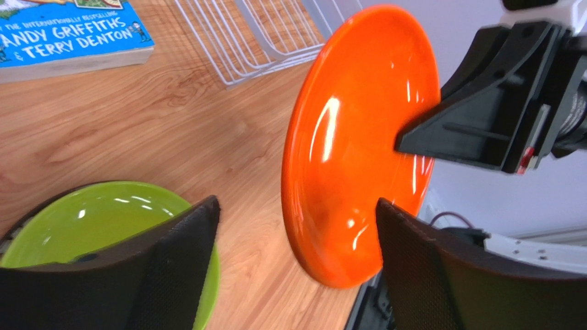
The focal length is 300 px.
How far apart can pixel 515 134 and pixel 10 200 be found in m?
0.355

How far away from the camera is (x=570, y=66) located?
18.4 cm

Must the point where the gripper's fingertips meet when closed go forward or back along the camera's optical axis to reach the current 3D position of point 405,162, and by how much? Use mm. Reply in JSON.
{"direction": "forward", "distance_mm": 51}

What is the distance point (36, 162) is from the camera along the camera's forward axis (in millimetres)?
228

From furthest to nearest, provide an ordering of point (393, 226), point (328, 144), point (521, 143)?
point (521, 143) → point (328, 144) → point (393, 226)

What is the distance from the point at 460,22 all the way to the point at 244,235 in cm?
55.1

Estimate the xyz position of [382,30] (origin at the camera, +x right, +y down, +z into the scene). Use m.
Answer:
(0.042, -0.068, 0.146)

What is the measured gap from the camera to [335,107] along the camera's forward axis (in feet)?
0.483

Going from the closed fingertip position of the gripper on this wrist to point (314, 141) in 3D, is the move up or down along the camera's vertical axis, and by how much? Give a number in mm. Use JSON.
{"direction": "up", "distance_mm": 31}

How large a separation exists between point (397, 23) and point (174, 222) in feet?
0.456

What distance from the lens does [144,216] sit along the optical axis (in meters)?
0.262

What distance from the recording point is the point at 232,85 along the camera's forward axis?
40.0 centimetres

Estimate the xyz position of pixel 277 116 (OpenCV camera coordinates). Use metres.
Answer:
(-0.030, -0.077, 0.447)

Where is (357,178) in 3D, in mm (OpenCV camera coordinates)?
(34, 6, 173)

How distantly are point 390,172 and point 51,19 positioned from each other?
29.8cm

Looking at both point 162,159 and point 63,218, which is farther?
point 162,159

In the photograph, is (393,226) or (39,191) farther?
(39,191)

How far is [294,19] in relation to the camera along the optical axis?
574 millimetres

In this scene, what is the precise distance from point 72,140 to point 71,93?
4.5 centimetres

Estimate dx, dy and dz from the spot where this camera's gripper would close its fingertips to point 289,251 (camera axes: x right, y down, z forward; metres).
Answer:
(-0.010, 0.088, 0.228)

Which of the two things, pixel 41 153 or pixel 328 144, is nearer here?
pixel 328 144

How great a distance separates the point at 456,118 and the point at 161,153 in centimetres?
26.6

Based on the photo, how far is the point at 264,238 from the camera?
0.357 metres

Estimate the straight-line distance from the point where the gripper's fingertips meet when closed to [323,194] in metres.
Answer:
0.015

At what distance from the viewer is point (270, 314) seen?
32.8 cm

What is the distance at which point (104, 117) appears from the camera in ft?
0.898

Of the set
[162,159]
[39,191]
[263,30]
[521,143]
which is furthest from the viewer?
[263,30]
